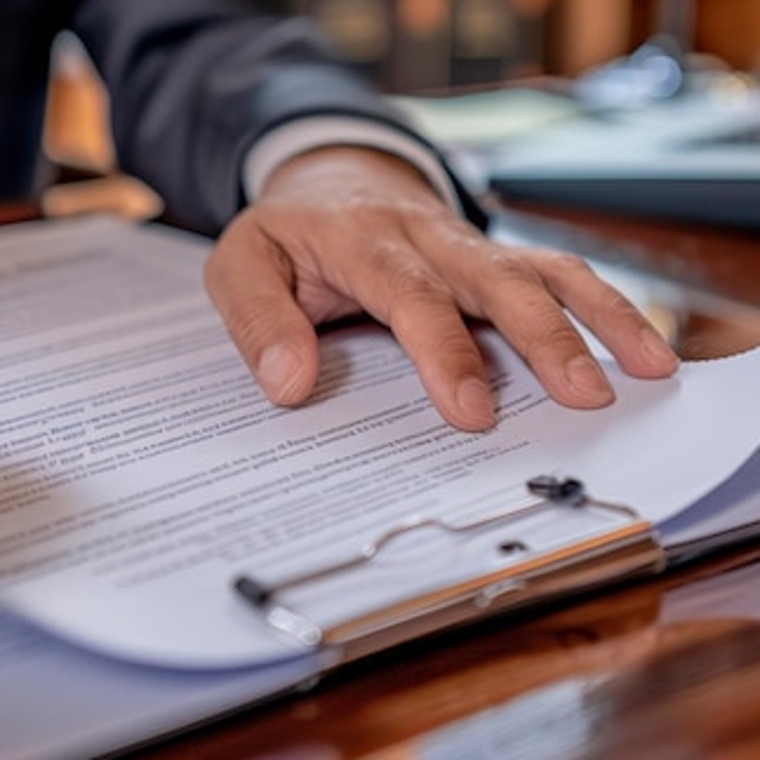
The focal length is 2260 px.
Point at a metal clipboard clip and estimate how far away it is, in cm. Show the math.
Position in the image: (474, 589)
Edges: (267, 622), (652, 532)
Size in the image = √((652 - 267)² + (622 - 532)²) = 395 px
Actual size ≈ 9.6 cm
Depth = focal length · actual size / size in the image = 2260 · 9.6 / 395 = 54.9 cm
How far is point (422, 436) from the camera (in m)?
0.630
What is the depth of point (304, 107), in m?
0.918
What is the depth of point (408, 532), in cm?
56.3
